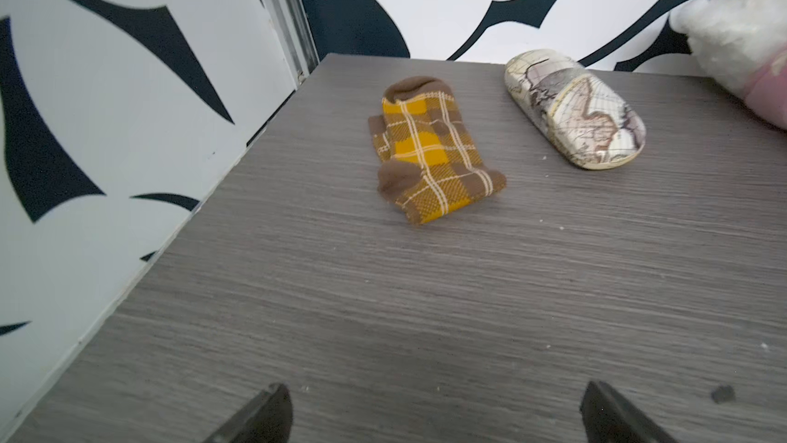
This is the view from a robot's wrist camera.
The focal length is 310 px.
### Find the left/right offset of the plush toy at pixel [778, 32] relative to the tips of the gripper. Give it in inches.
Roughly 10.6 in to the right.

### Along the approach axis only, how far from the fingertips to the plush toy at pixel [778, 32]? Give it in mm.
215 mm more.

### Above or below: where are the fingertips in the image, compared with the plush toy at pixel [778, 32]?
In the image, the fingertips are below the plush toy at pixel [778, 32].

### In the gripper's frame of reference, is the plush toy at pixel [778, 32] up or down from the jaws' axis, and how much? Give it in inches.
Go 4.2 in up.

